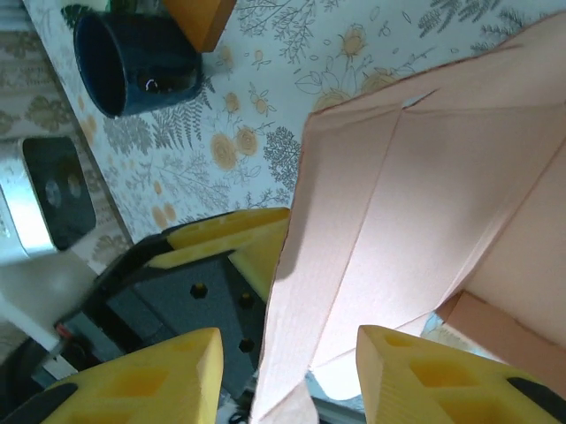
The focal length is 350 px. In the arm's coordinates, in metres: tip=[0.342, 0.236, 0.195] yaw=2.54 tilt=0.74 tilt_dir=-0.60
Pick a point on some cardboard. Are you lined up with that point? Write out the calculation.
Cardboard: at (482, 322)
Spot straight below the gripper: (477, 177)
Offset right in the picture ≈ 0.025 m
Offset up in the picture ≈ -0.092 m
Picture right, in the arm's axes = (cos(yaw), sin(yaw)) = (cos(2.54), sin(2.54)) = (-0.824, 0.566)
Picture up, in the arm's axes = (-sin(yaw), cos(yaw)) = (-0.566, -0.824)
Move = offset right × picture right + offset up × picture up = 0.025 × (-0.824, 0.566) + (-0.092) × (-0.566, -0.824) = (0.031, 0.090) m
Target = tip + move = (0.342, 0.236) + (0.031, 0.090) = (0.373, 0.326) m
Length of the move = √(0.031² + 0.090²) = 0.095 m
Lined up (within 0.02 m)? 0.095 ≥ 0.02, so no
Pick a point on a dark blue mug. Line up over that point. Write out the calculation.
Dark blue mug: at (138, 64)
Spot straight below the gripper: (477, 177)
Offset right in the picture ≈ -0.250 m
Offset up in the picture ≈ 0.065 m
Picture right, in the arm's axes = (cos(yaw), sin(yaw)) = (cos(2.54), sin(2.54)) = (-0.824, 0.566)
Picture up, in the arm's axes = (-sin(yaw), cos(yaw)) = (-0.566, -0.824)
Move = offset right × picture right + offset up × picture up = -0.250 × (-0.824, 0.566) + 0.065 × (-0.566, -0.824) = (0.169, -0.195) m
Target = tip + move = (0.342, 0.236) + (0.169, -0.195) = (0.511, 0.041) m
Length of the move = √(0.169² + (-0.195)²) = 0.258 m
Already lined up (within 0.02 m)? 0.258 ≥ 0.02, so no
